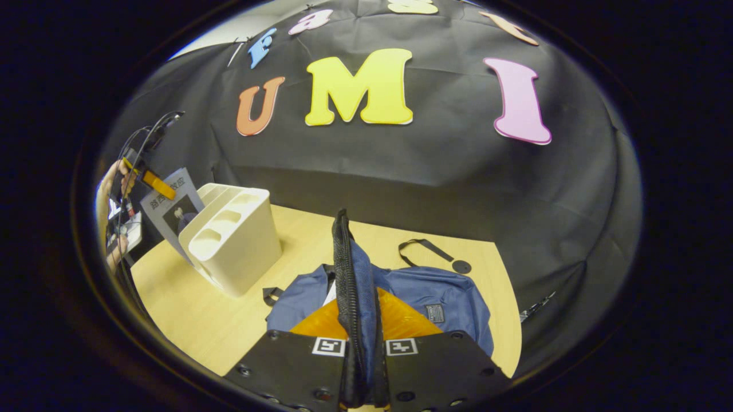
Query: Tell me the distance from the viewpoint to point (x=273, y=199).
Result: approx. 70.3 cm
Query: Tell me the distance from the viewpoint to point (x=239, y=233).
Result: approx. 28.4 cm
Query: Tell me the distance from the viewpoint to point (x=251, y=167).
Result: approx. 66.7 cm
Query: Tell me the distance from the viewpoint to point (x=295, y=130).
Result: approx. 54.3 cm
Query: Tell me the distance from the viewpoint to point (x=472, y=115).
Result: approx. 33.6 cm
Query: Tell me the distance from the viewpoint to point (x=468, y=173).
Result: approx. 40.5 cm
